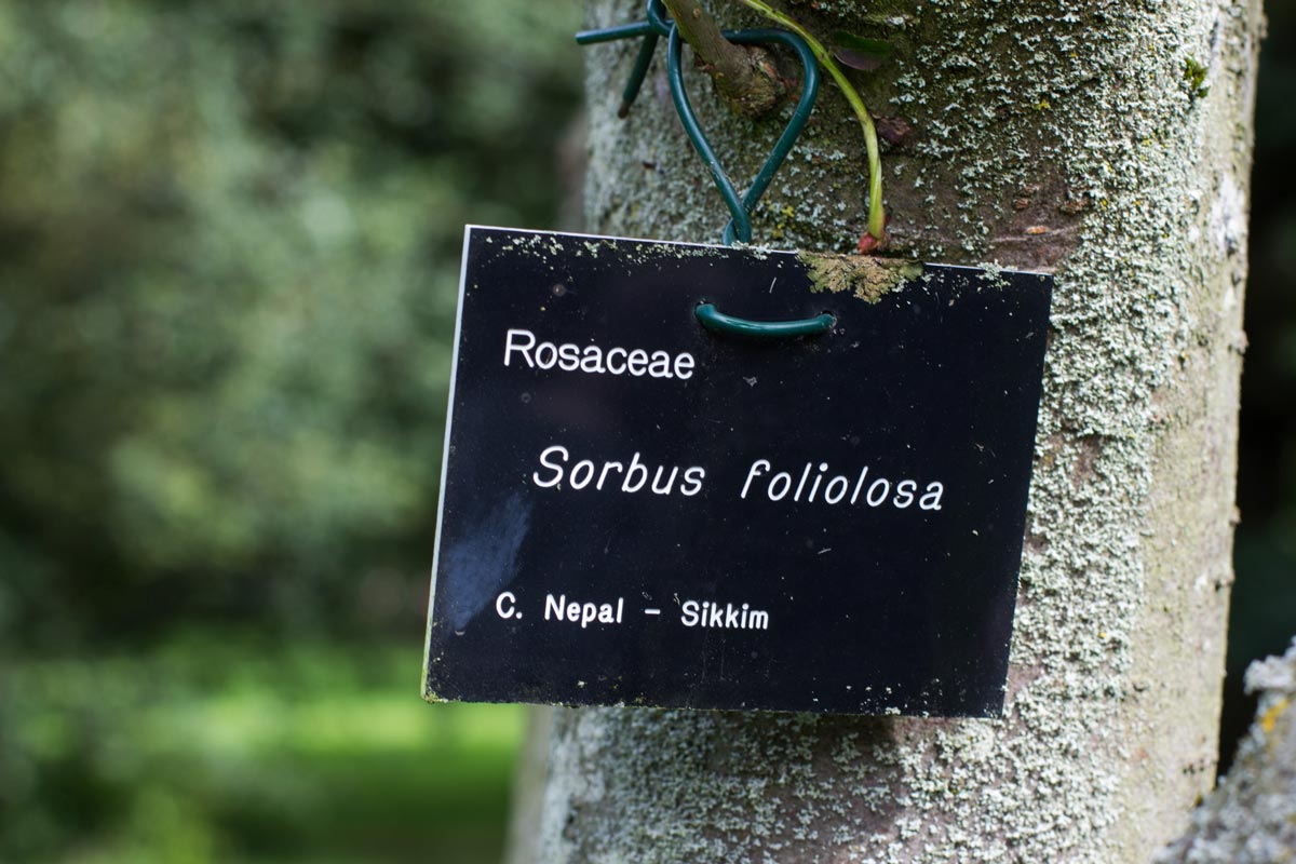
- With the gripper opened to 20 centimetres, will the black plaque sign fit between the fingers?
= yes
- open gripper how much for the curved wire loop at (783, 142), in centimeters? Number only.
= 2.3
- Figure out the length of the curved wire loop at (783, 142). I need it in centimeters. Number only.
= 4.0
